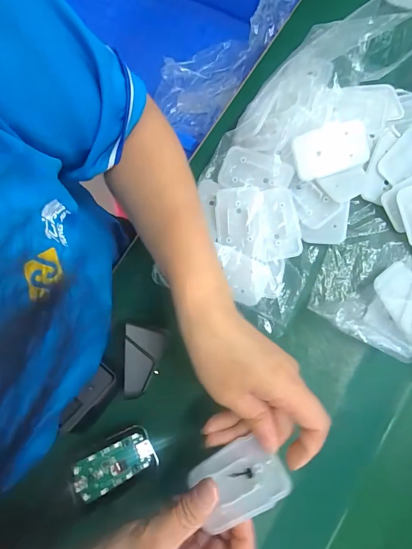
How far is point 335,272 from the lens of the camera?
0.32 m

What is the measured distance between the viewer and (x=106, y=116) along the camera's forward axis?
0.23 meters

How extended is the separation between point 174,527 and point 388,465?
0.22 metres

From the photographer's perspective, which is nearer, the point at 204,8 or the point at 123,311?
the point at 123,311

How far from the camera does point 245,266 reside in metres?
0.31

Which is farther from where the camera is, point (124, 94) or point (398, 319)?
point (398, 319)

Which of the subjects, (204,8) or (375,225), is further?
(204,8)

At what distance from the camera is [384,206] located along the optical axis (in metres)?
0.33

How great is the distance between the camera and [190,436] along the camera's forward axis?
300 millimetres

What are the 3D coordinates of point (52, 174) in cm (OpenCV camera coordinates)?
(-9.0, -5.9, 19.0)

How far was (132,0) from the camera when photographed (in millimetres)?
707

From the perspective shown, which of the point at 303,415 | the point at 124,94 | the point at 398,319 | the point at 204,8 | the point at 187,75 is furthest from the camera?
the point at 204,8

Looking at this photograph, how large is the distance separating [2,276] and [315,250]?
266 mm

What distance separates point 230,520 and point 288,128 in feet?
1.07

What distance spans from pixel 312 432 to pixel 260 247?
166 mm

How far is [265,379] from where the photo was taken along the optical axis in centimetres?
20.5

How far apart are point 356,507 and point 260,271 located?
24.4cm

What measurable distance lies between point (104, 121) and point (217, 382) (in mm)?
202

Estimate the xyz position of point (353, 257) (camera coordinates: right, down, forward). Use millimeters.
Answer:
(146, -17, 320)

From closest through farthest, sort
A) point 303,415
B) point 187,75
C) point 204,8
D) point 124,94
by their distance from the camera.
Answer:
point 303,415 < point 124,94 < point 187,75 < point 204,8

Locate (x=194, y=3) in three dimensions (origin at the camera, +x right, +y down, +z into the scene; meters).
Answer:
(-0.023, -0.564, 0.675)

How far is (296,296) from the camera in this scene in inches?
12.45

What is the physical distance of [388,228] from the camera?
0.32 metres
